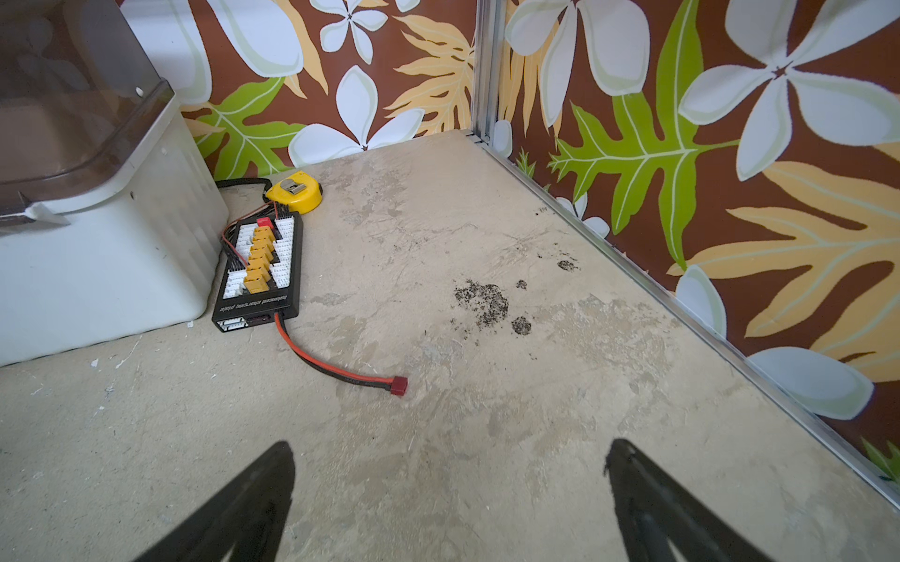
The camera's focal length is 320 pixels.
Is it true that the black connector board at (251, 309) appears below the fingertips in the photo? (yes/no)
No.
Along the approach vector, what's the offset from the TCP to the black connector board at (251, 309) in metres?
Still 0.182 m.
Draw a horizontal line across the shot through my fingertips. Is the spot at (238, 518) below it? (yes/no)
Yes.
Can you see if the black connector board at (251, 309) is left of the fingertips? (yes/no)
yes
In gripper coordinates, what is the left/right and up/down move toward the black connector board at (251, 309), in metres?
Move the gripper 0.175 m left and 0.063 m down.
